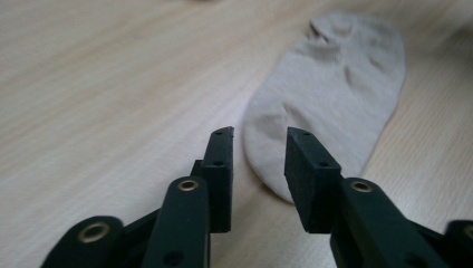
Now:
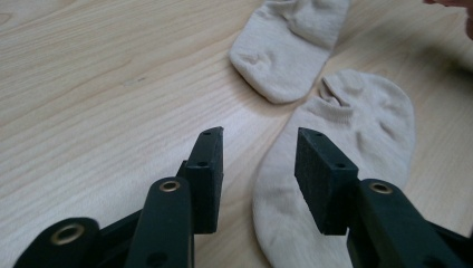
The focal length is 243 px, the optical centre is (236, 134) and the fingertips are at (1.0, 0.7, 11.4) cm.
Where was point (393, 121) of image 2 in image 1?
[382, 56]
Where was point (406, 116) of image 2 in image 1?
[396, 52]
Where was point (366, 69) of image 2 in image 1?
[356, 11]
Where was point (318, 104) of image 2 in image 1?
[306, 44]
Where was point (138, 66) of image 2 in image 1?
[133, 26]
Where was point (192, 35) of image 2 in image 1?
out of view
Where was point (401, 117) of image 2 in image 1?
[390, 53]
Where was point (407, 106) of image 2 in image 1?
[398, 43]
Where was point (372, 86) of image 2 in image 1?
[361, 26]
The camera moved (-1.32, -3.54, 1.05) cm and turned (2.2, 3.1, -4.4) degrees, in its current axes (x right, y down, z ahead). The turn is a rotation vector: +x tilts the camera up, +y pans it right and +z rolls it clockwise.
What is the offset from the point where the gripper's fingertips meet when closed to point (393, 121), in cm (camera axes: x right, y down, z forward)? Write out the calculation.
Same point in image 1: (382, 56)
Lens distortion: small
Without the rotation = (382, 56) rotated by (-2.2, -3.1, 4.4) degrees = (368, 79)
Shift in y = 79 − 121 = -42 px
Pixels from centre = 79 − 134 = -55 px
Depth = (focal length × move down − pixels from centre × move ahead) ÷ shift = (243 × (-3.54) − (-55) × 1.05) ÷ (-42) = (-860.22 − (-57.75)) ÷ (-42) = -802.47 ÷ (-42) = 19.1 cm
Right of the camera = (x − centre x) × depth ÷ focal length = (393 − 236) × 19.1 ÷ 243 = 12.3 cm
Down from the camera = (y − centre y) × depth ÷ focal length = (121 − 134) × 19.1 ÷ 243 = -1.0 cm
Offset = (right, down, depth) − fingertips = (12.3, -1.0, 19.1) − (1.0, 0.7, 11.4) = (11.3, -1.7, 7.7) cm
Between the fingers? no
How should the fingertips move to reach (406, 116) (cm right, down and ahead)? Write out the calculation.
Same point in image 1: (396, 52)
Lens distortion: small
Without the rotation = (396, 52) rotated by (-2.2, -3.1, 4.4) degrees = (381, 76)
Shift in y = 76 − 116 = -40 px
Pixels from centre = 76 − 134 = -58 px
Depth = (focal length × move down − pixels from centre × move ahead) ÷ shift = (243 × (-3.54) − (-58) × 1.05) ÷ (-40) = (-860.22 − (-60.9)) ÷ (-40) = -799.32 ÷ (-40) = 20.0 cm
Right of the camera = (x − centre x) × depth ÷ focal length = (406 − 236) × 20.0 ÷ 243 = 14.0 cm
Down from the camera = (y − centre y) × depth ÷ focal length = (116 − 134) × 20.0 ÷ 243 = -1.5 cm
Offset = (right, down, depth) − fingertips = (14.0, -1.5, 20.0) − (1.0, 0.7, 11.4) = (13.0, -2.2, 8.6) cm
Between the fingers? no
